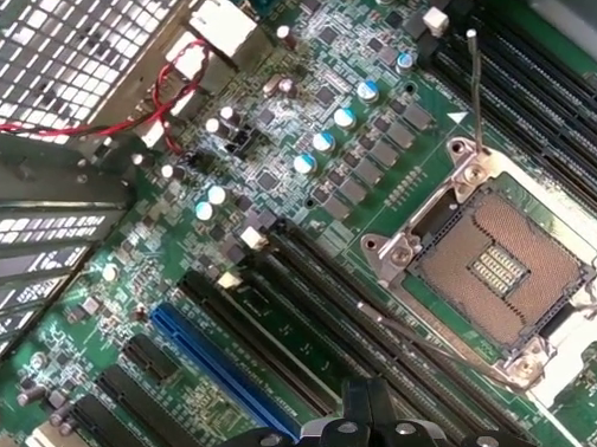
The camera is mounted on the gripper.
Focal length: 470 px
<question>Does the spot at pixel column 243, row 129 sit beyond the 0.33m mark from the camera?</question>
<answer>No</answer>
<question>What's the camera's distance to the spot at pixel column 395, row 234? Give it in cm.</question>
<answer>20cm</answer>
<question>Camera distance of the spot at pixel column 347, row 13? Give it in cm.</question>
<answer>20cm</answer>
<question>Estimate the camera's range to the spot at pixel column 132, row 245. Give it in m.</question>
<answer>0.23m</answer>
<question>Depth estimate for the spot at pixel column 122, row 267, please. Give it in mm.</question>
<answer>229mm</answer>
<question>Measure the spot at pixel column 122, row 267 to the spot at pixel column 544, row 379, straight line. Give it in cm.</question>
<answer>19cm</answer>
